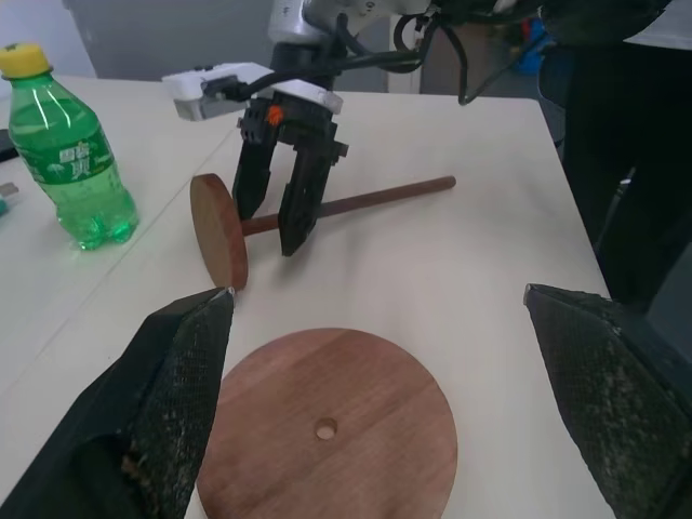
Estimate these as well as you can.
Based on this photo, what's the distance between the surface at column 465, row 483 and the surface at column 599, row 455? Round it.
Around 16 cm
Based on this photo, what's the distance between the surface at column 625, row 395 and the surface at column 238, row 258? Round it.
Around 24 cm
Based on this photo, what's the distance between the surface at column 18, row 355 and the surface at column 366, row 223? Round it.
Around 28 cm
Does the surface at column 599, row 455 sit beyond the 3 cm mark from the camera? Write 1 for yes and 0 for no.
1
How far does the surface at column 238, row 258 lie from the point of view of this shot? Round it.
Around 27 cm
